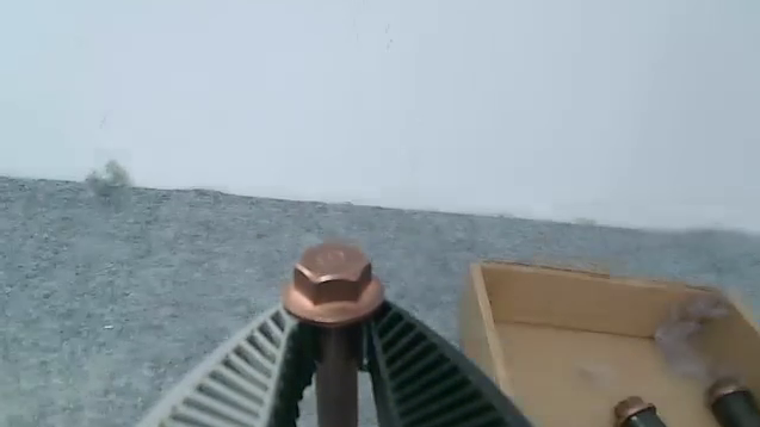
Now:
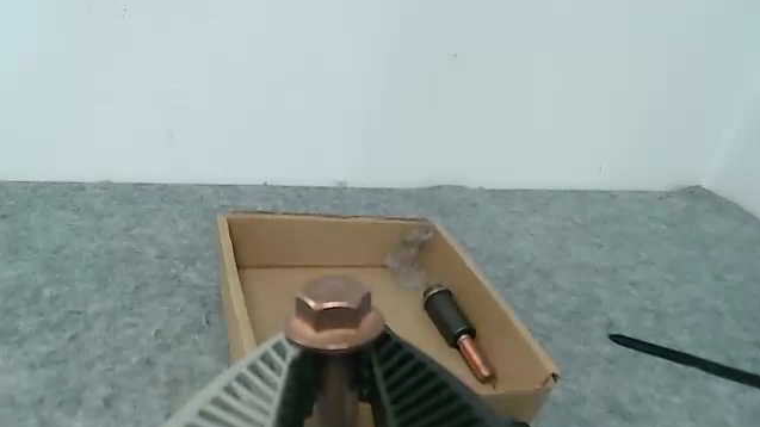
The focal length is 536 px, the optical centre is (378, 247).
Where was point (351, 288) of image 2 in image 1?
moved
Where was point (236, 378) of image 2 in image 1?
on the gripper
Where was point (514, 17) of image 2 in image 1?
out of view
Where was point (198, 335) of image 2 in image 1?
hidden
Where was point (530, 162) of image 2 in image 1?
out of view
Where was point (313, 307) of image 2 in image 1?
moved
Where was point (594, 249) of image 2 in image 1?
out of view
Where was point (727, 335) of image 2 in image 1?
out of view
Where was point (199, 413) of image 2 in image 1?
on the gripper
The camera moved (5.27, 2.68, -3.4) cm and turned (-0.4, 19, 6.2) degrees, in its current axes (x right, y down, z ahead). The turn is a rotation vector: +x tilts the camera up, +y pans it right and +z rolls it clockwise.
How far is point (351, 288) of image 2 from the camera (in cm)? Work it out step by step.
Match in image 1: it moved, so can't triangulate
Depth by eye ≈ 11.6 cm
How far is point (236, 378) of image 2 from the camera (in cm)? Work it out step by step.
Match in image 1: it moves with the camera, so can't triangulate
Depth by eye ≈ 10.1 cm
